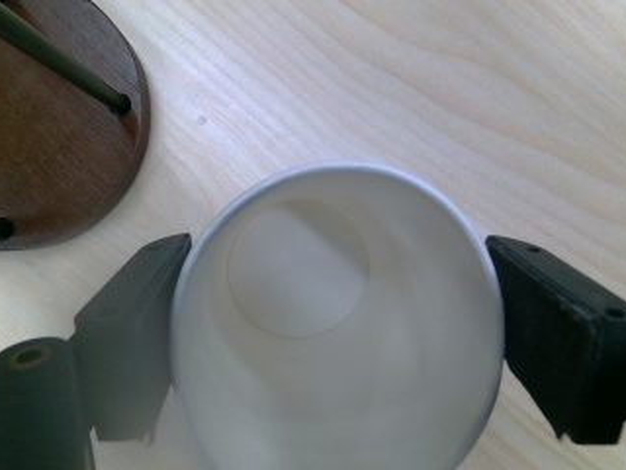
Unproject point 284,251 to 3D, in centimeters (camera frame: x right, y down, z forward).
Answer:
(-1.1, 0.6, 16.4)

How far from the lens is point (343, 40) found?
0.172 metres

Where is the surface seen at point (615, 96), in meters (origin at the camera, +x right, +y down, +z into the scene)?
(0.123, -0.056, 0.175)

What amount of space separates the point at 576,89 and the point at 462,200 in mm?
65

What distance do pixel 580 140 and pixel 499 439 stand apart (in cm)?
12.5

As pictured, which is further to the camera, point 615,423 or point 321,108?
point 321,108

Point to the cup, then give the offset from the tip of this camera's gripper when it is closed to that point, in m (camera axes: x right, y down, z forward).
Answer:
[296,265], offset (-0.011, 0.005, 0.051)

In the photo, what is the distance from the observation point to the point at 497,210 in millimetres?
173

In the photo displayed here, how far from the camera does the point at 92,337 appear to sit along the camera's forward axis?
63 millimetres

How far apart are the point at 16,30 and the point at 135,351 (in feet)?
0.269

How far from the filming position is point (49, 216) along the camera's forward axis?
0.510 ft

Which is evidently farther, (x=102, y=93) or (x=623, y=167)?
(x=623, y=167)

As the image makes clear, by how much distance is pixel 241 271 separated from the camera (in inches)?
6.46

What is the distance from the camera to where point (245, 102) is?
170 mm

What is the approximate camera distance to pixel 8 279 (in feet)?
0.543

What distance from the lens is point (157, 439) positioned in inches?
6.56

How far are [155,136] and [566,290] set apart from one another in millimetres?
151

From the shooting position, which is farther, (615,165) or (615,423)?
(615,165)
